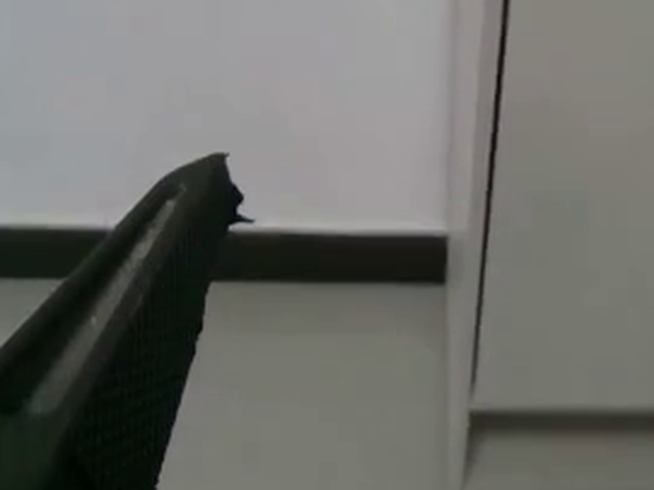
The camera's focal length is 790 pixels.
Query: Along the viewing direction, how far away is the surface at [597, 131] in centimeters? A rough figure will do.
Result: 37 centimeters.
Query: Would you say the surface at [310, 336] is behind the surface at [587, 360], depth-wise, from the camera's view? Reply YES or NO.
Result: YES.
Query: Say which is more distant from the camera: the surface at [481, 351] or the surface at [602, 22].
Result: The surface at [481, 351].
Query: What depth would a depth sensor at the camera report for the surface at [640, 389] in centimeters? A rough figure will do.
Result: 50 centimeters.
